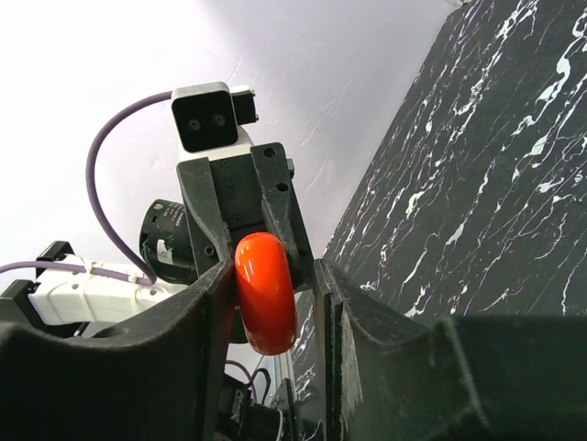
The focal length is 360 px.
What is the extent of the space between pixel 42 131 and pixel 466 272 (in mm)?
777

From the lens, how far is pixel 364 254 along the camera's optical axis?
1.876 ft

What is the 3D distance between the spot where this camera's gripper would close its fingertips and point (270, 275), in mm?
20

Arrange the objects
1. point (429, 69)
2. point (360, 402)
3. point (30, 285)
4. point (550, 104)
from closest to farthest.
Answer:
point (360, 402)
point (550, 104)
point (30, 285)
point (429, 69)

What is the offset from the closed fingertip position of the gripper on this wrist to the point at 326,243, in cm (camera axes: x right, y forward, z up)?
(8.1, 65.6, -2.6)

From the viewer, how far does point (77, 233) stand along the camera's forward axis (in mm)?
753

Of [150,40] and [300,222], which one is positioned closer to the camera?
[300,222]

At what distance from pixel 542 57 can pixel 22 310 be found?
0.591 m

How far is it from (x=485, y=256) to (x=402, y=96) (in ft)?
1.659

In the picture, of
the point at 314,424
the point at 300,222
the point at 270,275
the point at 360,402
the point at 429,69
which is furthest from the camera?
the point at 429,69

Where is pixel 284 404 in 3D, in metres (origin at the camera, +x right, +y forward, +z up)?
(-0.015, 0.590, -0.296)

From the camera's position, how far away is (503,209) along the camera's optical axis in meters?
0.328

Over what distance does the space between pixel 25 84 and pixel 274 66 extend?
472 mm

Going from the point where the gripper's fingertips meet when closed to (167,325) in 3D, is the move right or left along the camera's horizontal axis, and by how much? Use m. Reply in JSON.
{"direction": "left", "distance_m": 0.019}

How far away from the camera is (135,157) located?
0.727m

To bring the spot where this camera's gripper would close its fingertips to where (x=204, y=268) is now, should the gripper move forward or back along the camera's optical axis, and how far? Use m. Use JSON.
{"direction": "forward", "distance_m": 0.070}

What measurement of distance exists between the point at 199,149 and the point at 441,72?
0.501 meters

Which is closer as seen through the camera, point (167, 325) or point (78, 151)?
point (167, 325)

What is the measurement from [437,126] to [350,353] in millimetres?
522

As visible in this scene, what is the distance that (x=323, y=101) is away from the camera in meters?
0.732

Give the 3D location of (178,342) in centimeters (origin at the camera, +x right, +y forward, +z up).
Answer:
(-2.2, 7.0, -2.3)

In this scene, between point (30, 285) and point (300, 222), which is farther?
point (30, 285)

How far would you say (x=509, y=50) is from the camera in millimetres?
432

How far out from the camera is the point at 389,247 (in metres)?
0.504

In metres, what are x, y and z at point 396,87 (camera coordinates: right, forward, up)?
(0.210, 0.736, 0.278)

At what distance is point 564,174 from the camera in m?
0.282

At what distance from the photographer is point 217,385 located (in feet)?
0.362
